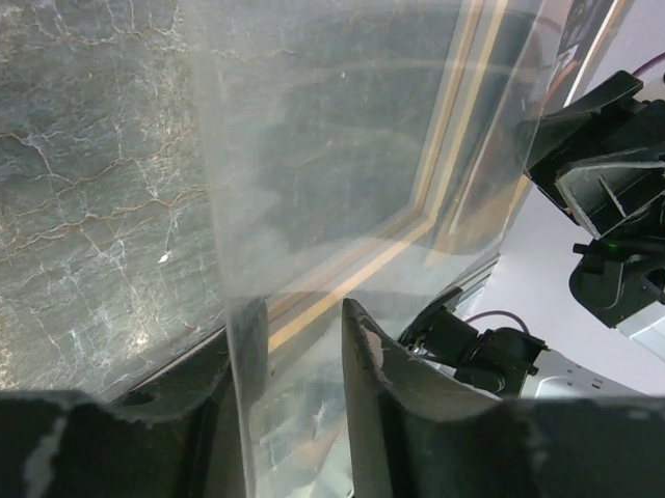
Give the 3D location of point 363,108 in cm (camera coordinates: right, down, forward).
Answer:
(1.7, -7.7, 24.8)

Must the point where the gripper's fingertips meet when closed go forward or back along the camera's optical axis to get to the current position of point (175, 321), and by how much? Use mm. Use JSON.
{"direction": "forward", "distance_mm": 65}

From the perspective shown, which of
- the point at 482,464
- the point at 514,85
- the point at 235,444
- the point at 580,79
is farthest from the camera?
the point at 580,79

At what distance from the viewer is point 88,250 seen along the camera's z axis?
0.156 metres

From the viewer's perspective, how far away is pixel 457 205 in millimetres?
476

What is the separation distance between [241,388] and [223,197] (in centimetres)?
12.9

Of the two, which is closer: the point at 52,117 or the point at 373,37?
the point at 52,117

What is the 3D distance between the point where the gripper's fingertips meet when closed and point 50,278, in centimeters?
8.8

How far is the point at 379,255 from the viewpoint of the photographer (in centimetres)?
37.4

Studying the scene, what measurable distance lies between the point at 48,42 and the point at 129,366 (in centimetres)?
14.4

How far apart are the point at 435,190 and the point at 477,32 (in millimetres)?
134

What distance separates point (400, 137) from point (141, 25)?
7.83 inches

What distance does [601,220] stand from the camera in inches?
12.93

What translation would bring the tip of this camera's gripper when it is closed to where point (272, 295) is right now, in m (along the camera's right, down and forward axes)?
(-0.027, 0.009, 0.123)

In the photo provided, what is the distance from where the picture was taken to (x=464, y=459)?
4.0 cm

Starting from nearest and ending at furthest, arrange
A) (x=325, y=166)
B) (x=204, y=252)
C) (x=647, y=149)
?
1. (x=204, y=252)
2. (x=325, y=166)
3. (x=647, y=149)

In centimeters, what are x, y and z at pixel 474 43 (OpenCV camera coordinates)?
(9.7, -14.2, 31.3)

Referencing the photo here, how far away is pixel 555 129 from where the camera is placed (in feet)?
1.091

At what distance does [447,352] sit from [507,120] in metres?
0.296

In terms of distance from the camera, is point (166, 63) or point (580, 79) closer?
point (166, 63)

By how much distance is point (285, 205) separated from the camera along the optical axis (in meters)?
0.238

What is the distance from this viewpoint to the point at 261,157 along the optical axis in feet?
0.667

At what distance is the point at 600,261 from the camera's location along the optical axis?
0.416 metres

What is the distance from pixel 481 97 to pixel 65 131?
1.066 ft

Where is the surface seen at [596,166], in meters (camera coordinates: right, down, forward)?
(0.167, -0.052, 0.292)

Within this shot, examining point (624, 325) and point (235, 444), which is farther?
point (624, 325)

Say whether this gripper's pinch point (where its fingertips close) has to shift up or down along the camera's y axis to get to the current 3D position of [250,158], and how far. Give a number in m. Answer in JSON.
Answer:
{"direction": "up", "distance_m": 0.060}
